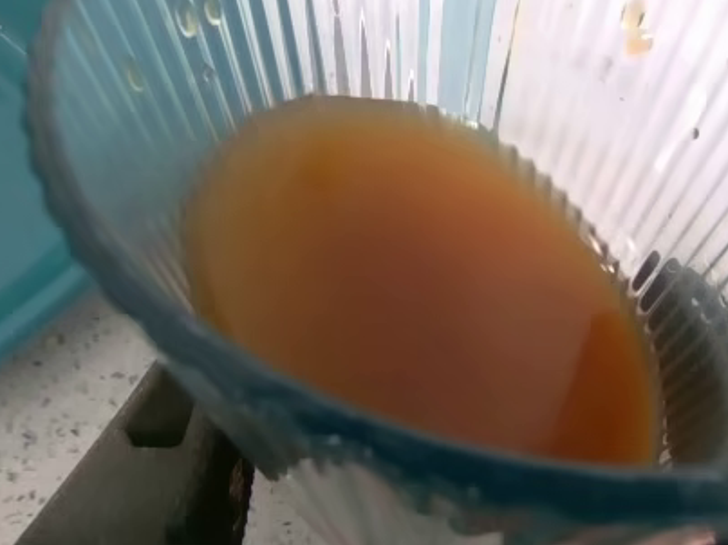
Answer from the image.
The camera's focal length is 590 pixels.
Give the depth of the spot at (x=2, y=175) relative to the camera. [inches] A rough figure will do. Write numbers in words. Nine inches.
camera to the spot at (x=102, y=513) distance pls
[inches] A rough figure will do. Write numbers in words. Three inches.
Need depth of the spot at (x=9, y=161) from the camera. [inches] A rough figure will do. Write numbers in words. Nine inches.
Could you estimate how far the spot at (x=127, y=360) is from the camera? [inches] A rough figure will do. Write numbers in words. Eight inches.
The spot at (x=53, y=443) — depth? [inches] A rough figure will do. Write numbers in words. Eight inches.
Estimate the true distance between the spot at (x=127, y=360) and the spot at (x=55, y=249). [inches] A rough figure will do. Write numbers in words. Two inches.
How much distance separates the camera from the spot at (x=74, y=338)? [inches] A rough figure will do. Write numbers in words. Eight inches.
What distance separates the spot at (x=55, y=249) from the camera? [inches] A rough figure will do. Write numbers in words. Eight inches.
